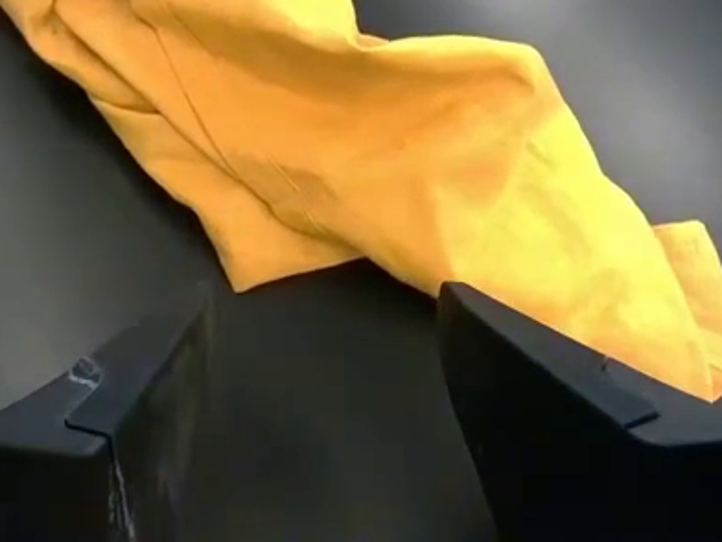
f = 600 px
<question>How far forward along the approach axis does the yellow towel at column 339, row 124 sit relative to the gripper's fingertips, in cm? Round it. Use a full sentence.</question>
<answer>Measured along the approach axis, the fingertips are short of the yellow towel by 12 centimeters.</answer>
